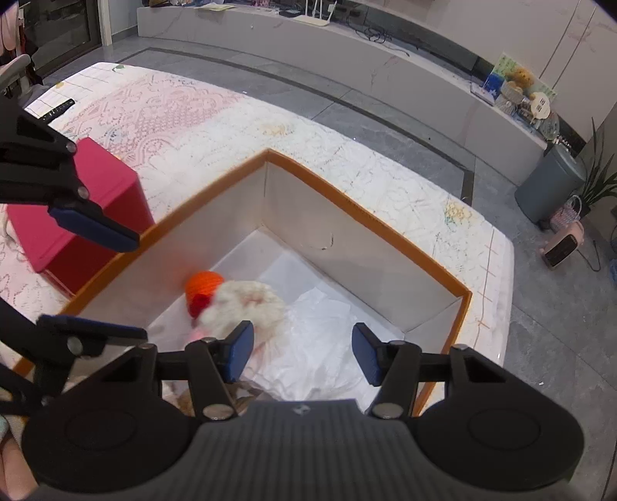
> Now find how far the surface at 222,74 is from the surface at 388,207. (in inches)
roughly 54.6 in
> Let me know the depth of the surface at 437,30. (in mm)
roughly 1034 mm
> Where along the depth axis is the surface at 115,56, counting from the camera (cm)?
roughly 135.2 cm
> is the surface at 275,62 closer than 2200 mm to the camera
yes
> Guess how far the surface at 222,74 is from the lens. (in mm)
roughly 1254 mm
